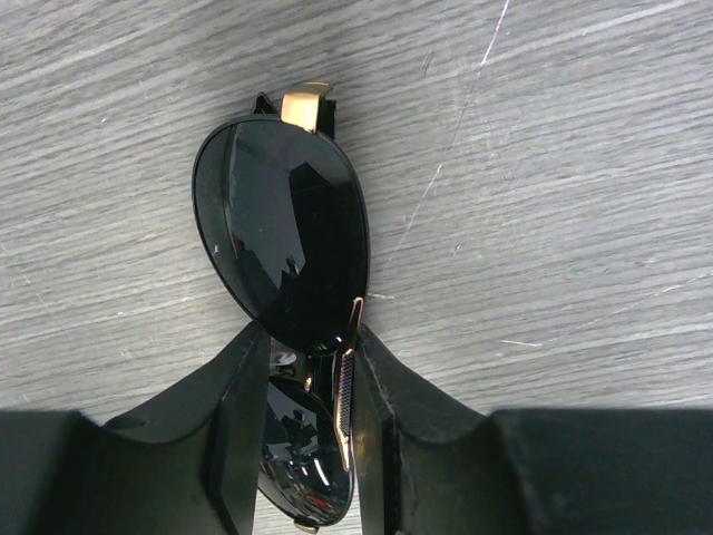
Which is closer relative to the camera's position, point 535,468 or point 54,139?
point 535,468

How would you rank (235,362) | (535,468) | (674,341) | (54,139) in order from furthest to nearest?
(674,341)
(54,139)
(235,362)
(535,468)

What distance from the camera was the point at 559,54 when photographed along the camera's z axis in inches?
4.62

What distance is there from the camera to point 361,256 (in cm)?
12.2

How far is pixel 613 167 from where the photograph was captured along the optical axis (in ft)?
0.426

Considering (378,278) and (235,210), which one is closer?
(235,210)

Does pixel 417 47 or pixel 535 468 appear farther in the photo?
pixel 417 47

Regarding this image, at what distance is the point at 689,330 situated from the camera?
0.152 m

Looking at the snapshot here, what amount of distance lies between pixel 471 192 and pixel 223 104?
6.9cm

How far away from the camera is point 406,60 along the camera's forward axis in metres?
0.117

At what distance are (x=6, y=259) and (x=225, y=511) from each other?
0.121 m

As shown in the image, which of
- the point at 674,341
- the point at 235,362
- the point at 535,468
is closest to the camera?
the point at 535,468

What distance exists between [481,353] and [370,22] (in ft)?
0.333

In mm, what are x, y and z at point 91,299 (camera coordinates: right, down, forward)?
(-85, 10, 148)

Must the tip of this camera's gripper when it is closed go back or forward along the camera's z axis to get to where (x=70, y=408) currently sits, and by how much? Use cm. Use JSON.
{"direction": "forward", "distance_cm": 2.0}

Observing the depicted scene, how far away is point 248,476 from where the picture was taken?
9.4 cm

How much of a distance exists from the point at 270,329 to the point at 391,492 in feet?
0.258

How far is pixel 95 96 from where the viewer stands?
12.0cm

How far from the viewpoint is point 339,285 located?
0.408 feet

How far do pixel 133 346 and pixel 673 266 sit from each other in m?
0.167

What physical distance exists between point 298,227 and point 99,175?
0.060 m

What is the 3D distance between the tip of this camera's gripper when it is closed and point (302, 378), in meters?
0.017

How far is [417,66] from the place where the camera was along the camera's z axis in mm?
118

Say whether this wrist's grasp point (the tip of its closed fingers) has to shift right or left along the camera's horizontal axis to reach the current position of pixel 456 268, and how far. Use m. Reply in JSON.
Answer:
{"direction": "right", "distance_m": 0.045}

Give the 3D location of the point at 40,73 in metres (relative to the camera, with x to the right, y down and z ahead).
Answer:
(-0.081, -0.050, 0.117)

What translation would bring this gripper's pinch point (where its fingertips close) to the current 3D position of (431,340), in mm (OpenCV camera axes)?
(39, 3, 6)

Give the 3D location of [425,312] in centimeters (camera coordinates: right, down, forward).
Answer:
(2.1, 1.4, 14.9)
